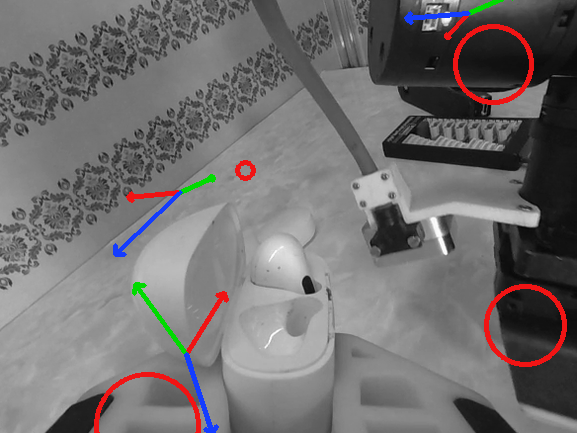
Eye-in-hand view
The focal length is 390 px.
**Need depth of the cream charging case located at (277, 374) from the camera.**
0.061 metres

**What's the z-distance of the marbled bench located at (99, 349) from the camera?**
0.361 metres

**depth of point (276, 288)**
0.085 metres

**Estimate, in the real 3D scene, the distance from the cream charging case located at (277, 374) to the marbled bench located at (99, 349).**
0.363 metres

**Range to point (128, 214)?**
0.539 metres

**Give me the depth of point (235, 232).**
0.093 metres

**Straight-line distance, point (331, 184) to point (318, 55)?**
0.433 metres

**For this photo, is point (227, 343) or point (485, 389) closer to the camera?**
Point (227, 343)

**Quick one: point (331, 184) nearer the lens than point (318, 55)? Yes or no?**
Yes

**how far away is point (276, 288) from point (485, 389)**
0.201 metres

